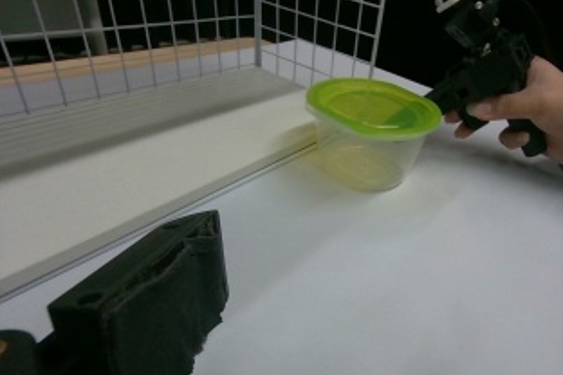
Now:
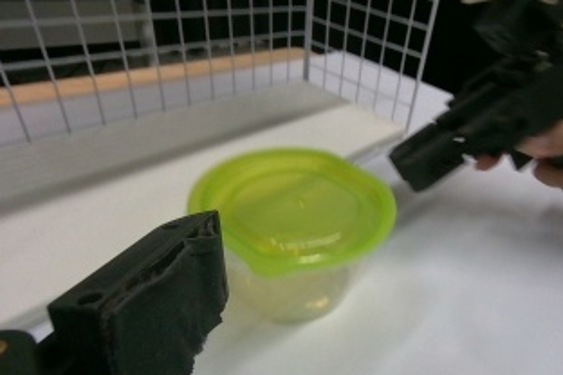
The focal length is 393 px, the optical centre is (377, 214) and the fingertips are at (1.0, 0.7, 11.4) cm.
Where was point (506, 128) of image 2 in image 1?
[453, 98]
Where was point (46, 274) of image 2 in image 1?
out of view
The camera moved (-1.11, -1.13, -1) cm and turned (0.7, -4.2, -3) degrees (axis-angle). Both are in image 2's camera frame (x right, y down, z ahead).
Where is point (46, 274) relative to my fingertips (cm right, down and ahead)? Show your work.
Match in image 1: out of view, so can't triangulate
Estimated depth ≈ 20.2 cm
Right of the camera ≈ -17.2 cm
Down from the camera ≈ 3.1 cm
Offset = (right, down, depth) - fingertips = (-17.2, 3.1, 20.2) - (1.0, 0.7, 11.4) = (-18.2, 2.4, 8.8) cm
Between the fingers? no
